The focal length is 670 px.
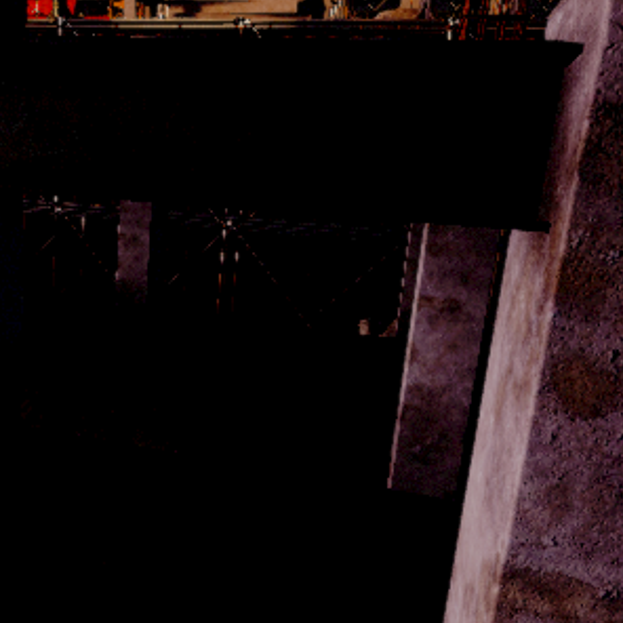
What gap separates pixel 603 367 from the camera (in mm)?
1463

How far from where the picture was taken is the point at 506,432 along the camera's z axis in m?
1.69

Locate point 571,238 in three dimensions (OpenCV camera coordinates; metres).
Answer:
(0.49, -0.13, 1.44)

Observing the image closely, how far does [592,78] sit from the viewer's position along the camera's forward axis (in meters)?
1.40

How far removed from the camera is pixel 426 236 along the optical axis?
642 centimetres

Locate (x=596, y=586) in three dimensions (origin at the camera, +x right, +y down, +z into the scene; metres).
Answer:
(0.59, 0.59, 1.53)

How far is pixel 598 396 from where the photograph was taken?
147 cm

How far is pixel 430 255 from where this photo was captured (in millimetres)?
6407

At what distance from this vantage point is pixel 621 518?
1500 mm

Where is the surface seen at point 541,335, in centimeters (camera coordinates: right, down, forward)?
(45, 6, 149)

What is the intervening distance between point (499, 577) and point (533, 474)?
0.25 metres

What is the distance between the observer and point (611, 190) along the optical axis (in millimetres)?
1417

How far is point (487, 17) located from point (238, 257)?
412 inches

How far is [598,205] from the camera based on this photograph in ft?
4.66
